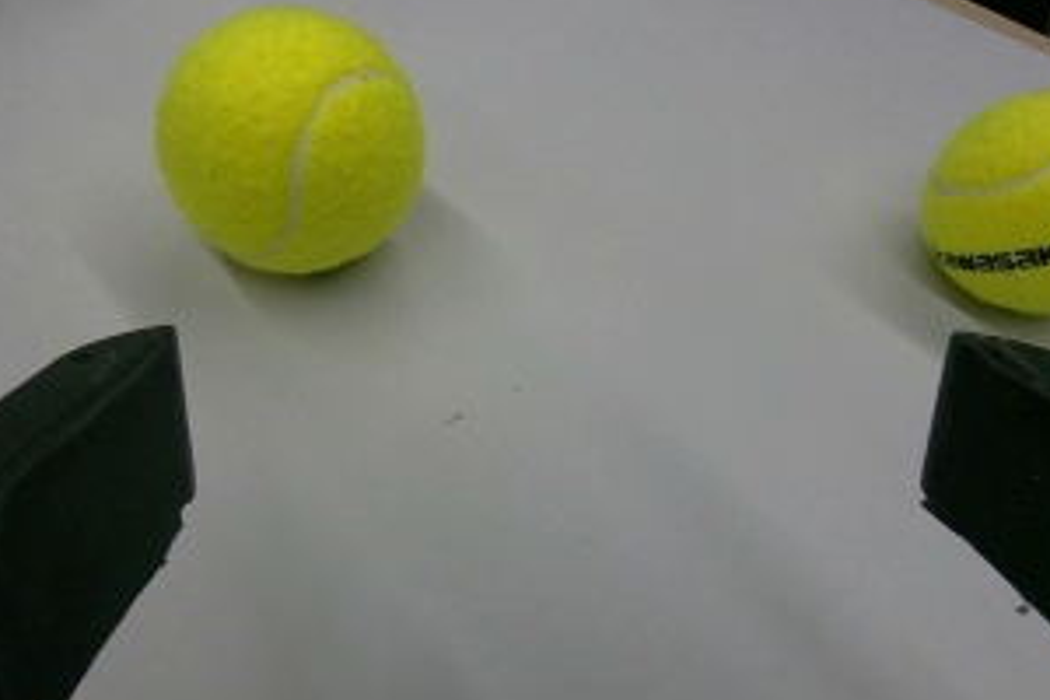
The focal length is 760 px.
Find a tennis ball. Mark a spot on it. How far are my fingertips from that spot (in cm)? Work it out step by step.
Where the fingertips would meet: at (551, 365), depth ≈ 11.2 cm
Tennis ball: at (288, 113), depth ≈ 16.5 cm
Forward = object depth - fingertip depth = 16.5 - 11.2 = 5.3 cm
Right of the fingertips ≈ -5.3 cm
Down from the fingertips ≈ -5.1 cm
Total distance = sqrt(forward^2 + right^2 + down^2) = sqrt(5.3^2 + (-5.3)^2 + (-5.1)^2) = 9.1 cm
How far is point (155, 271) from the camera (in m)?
0.204
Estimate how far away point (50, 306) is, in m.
0.192
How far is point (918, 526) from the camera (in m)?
0.183
